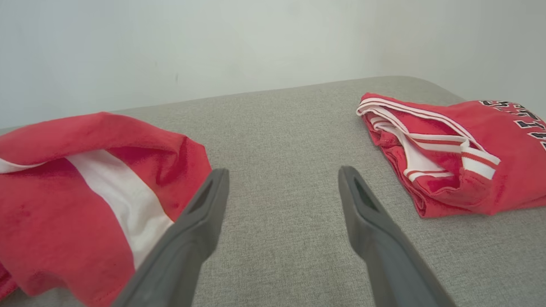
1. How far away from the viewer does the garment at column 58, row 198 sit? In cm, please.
18.1 cm
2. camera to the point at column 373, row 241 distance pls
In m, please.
0.076 m
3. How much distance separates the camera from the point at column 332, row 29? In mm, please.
601 mm
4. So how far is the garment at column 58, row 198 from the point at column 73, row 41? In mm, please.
532 mm
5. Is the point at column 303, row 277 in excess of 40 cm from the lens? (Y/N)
N
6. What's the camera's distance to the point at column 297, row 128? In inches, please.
12.9 in
